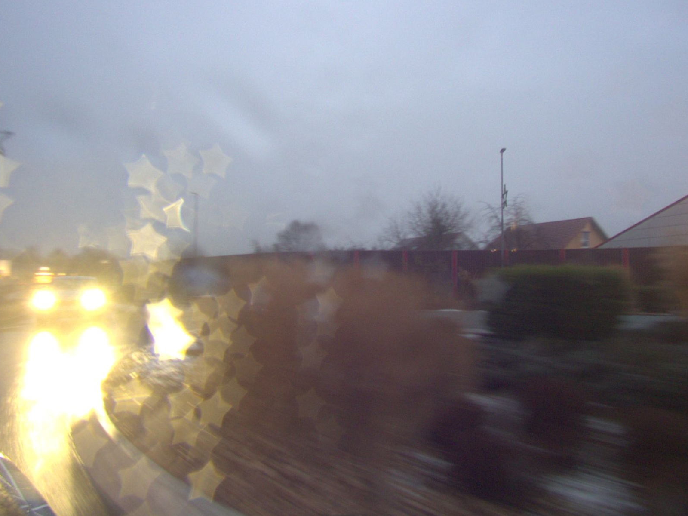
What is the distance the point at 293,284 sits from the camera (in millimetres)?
4316

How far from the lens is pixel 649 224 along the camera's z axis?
1181 inches

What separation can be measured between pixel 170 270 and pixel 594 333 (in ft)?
145

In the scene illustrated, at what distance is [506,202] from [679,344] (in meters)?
18.5

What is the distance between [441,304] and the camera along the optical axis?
12.8ft

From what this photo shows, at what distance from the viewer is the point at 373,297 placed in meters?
3.45

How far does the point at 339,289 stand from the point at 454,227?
2099 inches

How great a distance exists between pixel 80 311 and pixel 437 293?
14.4m

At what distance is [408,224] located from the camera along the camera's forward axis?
5707cm

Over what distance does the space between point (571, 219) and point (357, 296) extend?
6642 cm

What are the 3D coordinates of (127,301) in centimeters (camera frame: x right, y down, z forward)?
(-1238, 239, 2464)

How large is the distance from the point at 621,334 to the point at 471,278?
19.6 meters

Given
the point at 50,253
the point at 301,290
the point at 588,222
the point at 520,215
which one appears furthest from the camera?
the point at 50,253

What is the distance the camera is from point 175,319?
2066cm

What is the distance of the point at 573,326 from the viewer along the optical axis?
5.32 metres

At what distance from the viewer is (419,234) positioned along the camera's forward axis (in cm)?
5647

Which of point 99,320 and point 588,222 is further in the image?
point 588,222

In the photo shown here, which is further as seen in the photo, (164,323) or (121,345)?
(121,345)

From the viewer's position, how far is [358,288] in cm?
343

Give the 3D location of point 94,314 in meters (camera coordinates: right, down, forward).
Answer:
(-8.53, 1.89, 14.73)

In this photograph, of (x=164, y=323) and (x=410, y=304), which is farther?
(x=164, y=323)

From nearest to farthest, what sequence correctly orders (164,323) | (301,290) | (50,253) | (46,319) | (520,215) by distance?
(301,290)
(46,319)
(164,323)
(520,215)
(50,253)

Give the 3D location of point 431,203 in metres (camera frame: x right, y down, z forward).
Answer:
(10.84, -6.50, 52.61)
